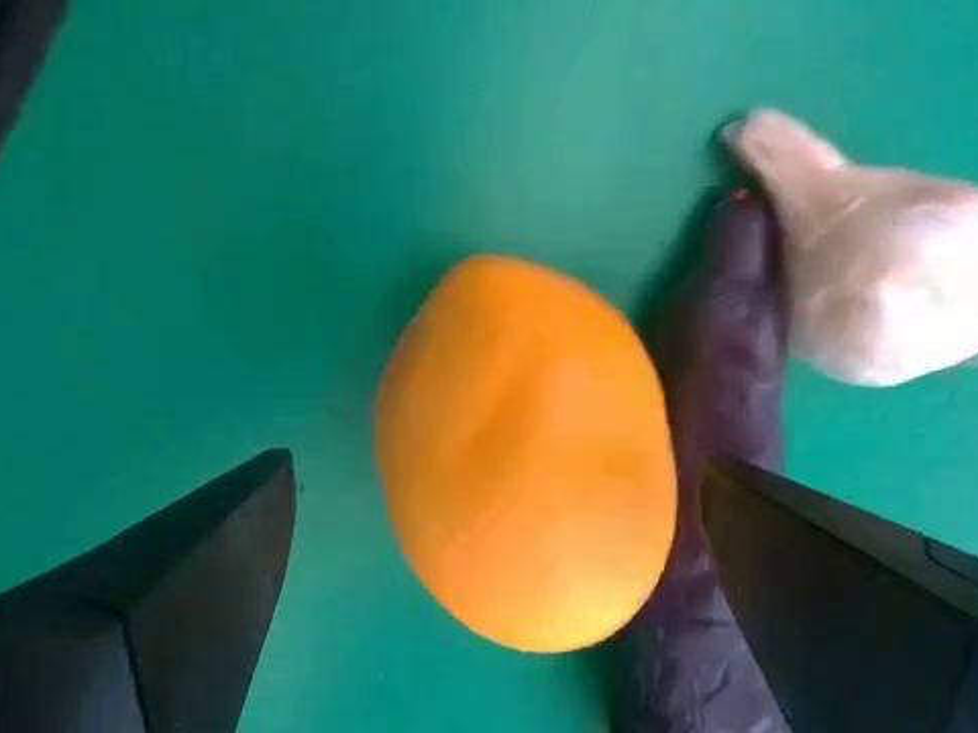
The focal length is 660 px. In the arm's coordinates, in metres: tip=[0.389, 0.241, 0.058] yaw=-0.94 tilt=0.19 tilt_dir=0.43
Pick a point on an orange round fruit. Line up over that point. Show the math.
Orange round fruit: at (528, 448)
Spot straight below the gripper: (503, 481)
Error right in the image ≈ 0.004 m
Error up in the image ≈ 0.006 m
Image right, in the arm's axes = (cos(yaw), sin(yaw)) = (cos(-0.94), sin(-0.94)) = (0.590, -0.808)
Image up, in the arm's axes = (-sin(yaw), cos(yaw)) = (0.808, 0.590)
Move = error right · image right + error up · image up = 0.004 · (0.590, -0.808) + 0.006 · (0.808, 0.590) = (0.007, 0.000) m
New position = tip + move = (0.389, 0.241) + (0.007, 0.000) = (0.396, 0.241) m
Length of the move = √(0.007² + 0.000²) = 0.007 m
Lined up before moving (within 0.02 m)? 0.007 < 0.02, so yes
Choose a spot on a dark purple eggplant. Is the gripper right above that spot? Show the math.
Dark purple eggplant: at (722, 408)
Spot straight below the gripper: (503, 481)
Error right in the image ≈ 0.052 m
Error up in the image ≈ 0.004 m
Image right, in the arm's axes = (cos(yaw), sin(yaw)) = (cos(-0.94), sin(-0.94)) = (0.590, -0.808)
Image up, in the arm's axes = (-sin(yaw), cos(yaw)) = (0.808, 0.590)
Move = error right · image right + error up · image up = 0.052 · (0.590, -0.808) + 0.004 · (0.808, 0.590) = (0.034, -0.040) m
New position = tip + move = (0.389, 0.241) + (0.034, -0.040) = (0.423, 0.201) m
Length of the move = √(0.034² + (-0.040)²) = 0.052 m
Lined up (within 0.02 m)? 0.052 ≥ 0.02, so no
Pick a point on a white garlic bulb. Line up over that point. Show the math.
White garlic bulb: at (895, 245)
Spot straight below the gripper: (503, 481)
Error right in the image ≈ 0.075 m
Error up in the image ≈ 0.040 m
Image right, in the arm's axes = (cos(yaw), sin(yaw)) = (cos(-0.94), sin(-0.94)) = (0.590, -0.808)
Image up, in the arm's axes = (-sin(yaw), cos(yaw)) = (0.808, 0.590)
Move = error right · image right + error up · image up = 0.075 · (0.590, -0.808) + 0.040 · (0.808, 0.590) = (0.077, -0.037) m
New position = tip + move = (0.389, 0.241) + (0.077, -0.037) = (0.466, 0.204) m
Length of the move = √(0.077² + (-0.037)²) = 0.085 m
Lined up before moving (within 0.02 m)? 0.085 ≥ 0.02, so no
